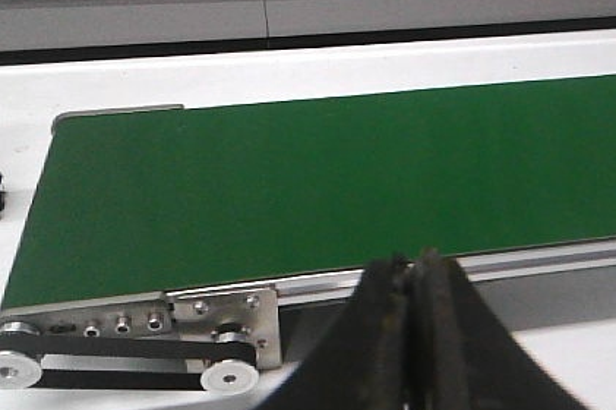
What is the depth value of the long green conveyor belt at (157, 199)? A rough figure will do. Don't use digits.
four hundred four millimetres
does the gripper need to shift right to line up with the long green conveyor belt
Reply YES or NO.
NO
